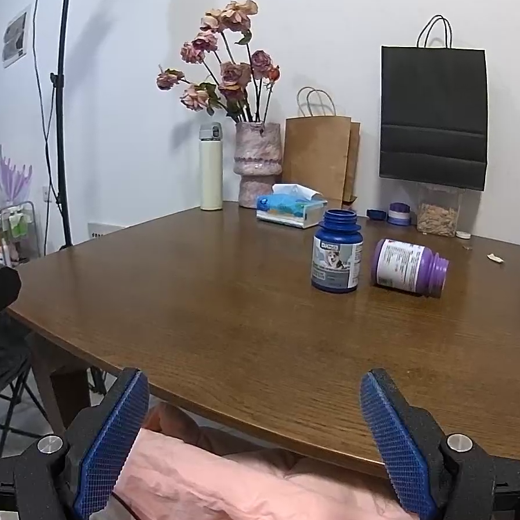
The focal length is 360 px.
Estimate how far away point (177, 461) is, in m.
0.277
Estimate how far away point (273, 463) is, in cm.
29.1
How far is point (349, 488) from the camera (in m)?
0.237
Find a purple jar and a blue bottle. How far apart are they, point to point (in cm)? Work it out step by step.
Purple jar: at (412, 268), depth ≈ 43.4 cm
Blue bottle: at (339, 239), depth ≈ 42.9 cm
Difference in the image plane ≈ 10.9 cm
Depth difference = 43.4 − 42.9 = 0.5 cm
Distance = √(difference in the image plane² + depth difference²) = √(10.9² + 0.5²) = 10.9 cm
